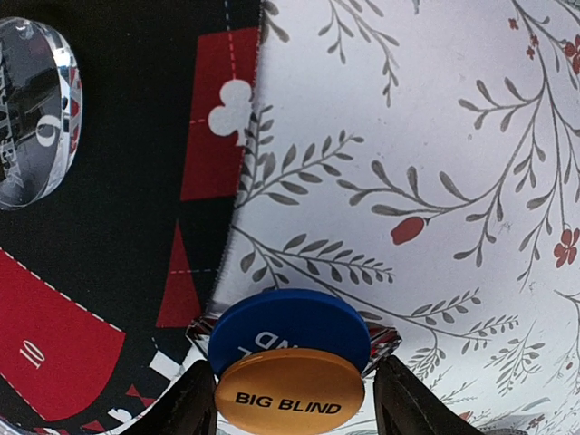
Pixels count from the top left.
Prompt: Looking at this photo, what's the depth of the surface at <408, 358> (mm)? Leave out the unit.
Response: 104

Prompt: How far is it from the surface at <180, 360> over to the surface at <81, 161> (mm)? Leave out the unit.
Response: 76

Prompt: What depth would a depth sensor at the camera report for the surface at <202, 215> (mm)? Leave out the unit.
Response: 81

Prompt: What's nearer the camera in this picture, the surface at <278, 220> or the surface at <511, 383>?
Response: surface at <278, 220>

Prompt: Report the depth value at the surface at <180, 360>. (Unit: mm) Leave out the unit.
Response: 100

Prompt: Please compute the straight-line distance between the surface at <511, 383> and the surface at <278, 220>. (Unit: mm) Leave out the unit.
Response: 153

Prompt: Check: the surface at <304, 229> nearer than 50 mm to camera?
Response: No.

